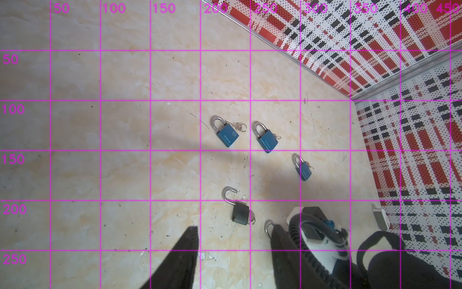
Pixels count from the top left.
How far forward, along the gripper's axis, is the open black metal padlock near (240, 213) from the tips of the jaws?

around 15.1 cm

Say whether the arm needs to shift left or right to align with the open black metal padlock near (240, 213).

right

